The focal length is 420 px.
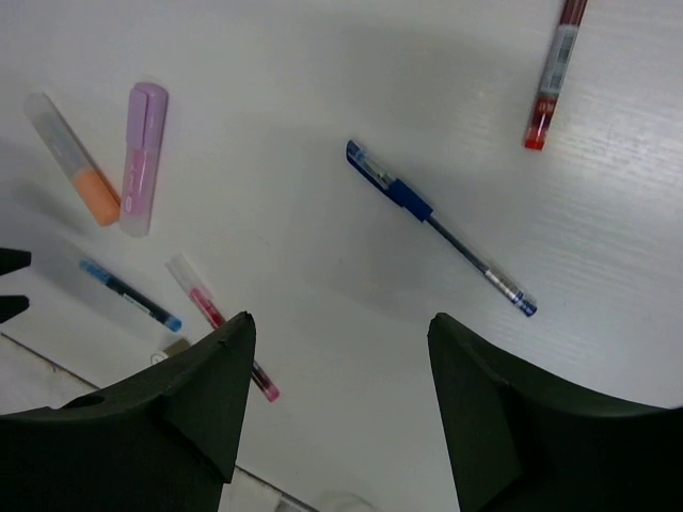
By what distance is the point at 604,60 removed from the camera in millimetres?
200

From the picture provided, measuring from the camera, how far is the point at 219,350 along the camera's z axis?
106mm

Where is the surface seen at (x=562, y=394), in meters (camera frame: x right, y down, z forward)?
(0.039, 0.024, 0.077)

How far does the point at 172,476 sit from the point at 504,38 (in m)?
0.233

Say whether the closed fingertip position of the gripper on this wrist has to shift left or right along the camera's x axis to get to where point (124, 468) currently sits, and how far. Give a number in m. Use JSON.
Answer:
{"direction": "left", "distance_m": 0.030}

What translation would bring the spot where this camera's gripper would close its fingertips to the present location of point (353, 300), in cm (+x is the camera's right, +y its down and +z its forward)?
(0.6, 0.5, 14.2)

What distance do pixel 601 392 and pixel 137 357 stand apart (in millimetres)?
383

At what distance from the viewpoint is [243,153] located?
0.943ft

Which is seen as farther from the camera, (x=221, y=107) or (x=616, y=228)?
(x=221, y=107)

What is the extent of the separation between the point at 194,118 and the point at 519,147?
215mm

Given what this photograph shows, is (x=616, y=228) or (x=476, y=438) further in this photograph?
(x=616, y=228)

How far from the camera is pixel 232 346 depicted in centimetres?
11.6

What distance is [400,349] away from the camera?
28.9cm

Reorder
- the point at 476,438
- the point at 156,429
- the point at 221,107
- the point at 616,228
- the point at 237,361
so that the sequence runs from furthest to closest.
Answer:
the point at 221,107, the point at 616,228, the point at 237,361, the point at 476,438, the point at 156,429

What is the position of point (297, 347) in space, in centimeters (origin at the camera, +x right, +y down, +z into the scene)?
(-4.0, 6.6, 32.2)

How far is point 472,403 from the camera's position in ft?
0.322

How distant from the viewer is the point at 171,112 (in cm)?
29.9

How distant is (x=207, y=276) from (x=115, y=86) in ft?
0.515

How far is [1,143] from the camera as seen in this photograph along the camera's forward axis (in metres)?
0.374

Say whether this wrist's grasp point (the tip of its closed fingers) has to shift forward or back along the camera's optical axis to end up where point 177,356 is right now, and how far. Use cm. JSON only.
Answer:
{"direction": "back", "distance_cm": 4.7}

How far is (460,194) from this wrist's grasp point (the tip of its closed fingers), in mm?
131

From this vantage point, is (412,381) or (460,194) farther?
(412,381)

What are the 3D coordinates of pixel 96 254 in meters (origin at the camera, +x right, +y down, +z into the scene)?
(-0.227, -0.006, 0.373)

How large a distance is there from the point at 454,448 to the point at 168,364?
0.255ft

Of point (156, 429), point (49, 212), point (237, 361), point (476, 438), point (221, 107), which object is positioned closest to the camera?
point (156, 429)

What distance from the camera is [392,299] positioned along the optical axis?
0.919 feet

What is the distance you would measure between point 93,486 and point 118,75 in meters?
0.328
